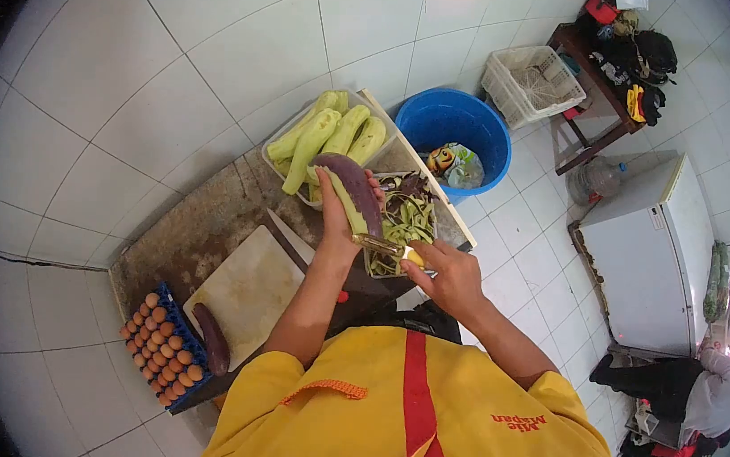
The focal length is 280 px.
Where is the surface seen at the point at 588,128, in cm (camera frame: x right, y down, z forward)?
(139.1, -64.3, 120.8)

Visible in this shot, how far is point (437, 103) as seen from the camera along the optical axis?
3.504ft

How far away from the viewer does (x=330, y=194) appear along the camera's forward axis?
40.5cm

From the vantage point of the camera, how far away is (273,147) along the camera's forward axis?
0.55 m

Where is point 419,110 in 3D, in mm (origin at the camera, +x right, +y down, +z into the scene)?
(225, -502, 1074)

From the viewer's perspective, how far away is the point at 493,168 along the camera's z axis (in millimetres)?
1092

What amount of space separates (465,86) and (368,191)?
3.520 feet

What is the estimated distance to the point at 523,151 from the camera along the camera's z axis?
1.50 m

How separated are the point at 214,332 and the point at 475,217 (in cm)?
133.7

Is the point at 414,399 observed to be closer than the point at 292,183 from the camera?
Yes

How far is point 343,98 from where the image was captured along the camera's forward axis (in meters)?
0.63

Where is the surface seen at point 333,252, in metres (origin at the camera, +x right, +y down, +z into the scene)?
(-0.046, 0.035, 0.396)

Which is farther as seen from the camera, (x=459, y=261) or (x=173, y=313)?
(x=173, y=313)

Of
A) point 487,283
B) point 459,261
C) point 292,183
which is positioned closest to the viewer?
point 459,261

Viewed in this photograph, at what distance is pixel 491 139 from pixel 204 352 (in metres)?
1.29

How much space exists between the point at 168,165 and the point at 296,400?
25.80 inches

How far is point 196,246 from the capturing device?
25.14 inches

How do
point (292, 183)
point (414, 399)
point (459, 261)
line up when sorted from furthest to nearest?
1. point (292, 183)
2. point (459, 261)
3. point (414, 399)

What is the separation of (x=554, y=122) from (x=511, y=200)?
731 millimetres

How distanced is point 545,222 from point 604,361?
43.14 inches

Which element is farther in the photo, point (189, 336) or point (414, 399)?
point (189, 336)

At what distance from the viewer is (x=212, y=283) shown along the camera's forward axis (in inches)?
24.13

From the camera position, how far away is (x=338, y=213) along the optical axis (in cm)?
40.0
